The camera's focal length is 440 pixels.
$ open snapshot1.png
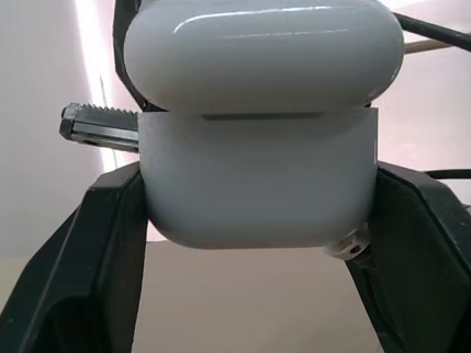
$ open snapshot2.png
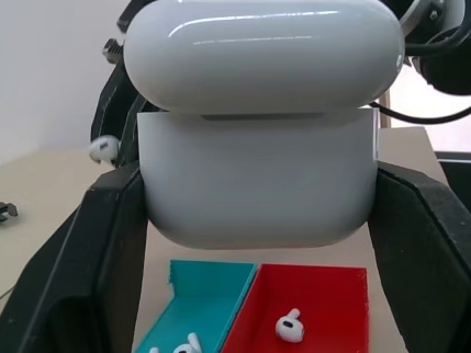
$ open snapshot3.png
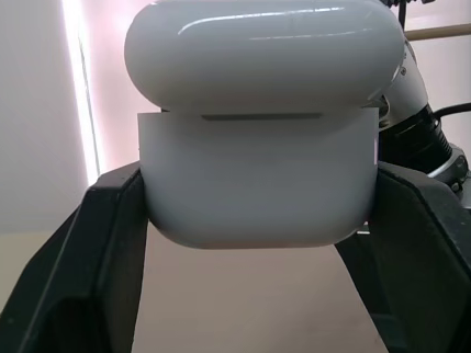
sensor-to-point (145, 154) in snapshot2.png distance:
9 cm.
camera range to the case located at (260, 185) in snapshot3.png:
9 cm.
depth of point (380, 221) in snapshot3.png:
9 cm.
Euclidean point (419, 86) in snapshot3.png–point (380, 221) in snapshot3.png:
25 cm.
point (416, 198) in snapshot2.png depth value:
8 cm.
